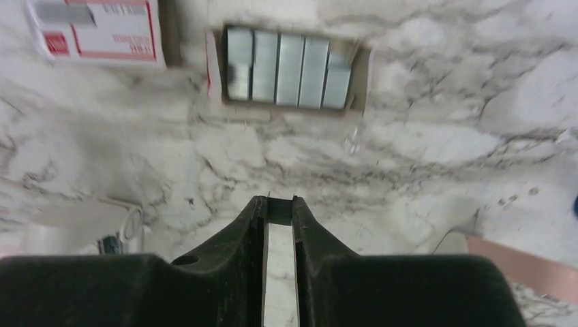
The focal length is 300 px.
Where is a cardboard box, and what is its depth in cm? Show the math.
Location: (360, 56)
Edge pixels: (207, 63), (372, 76)
Size in the image = sqrt((372 - 207)**2 + (76 - 63)**2) = 166 px
True size ~ 9.0 cm
Depth = focal length * true size / size in the image = 300 * 9.0 / 166 = 16.3 cm
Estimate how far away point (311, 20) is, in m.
0.151
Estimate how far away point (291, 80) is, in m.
0.162
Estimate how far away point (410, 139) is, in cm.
17.6
